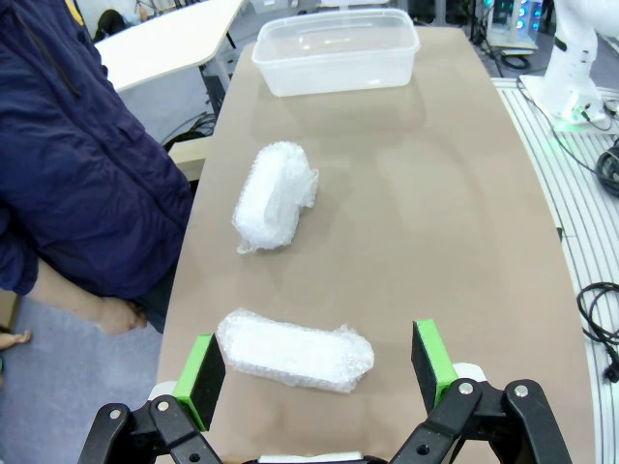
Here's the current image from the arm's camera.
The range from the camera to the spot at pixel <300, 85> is 66.4 cm.
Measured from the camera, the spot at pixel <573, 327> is 37.7 cm away.
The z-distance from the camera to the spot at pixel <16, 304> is 176.2 cm.
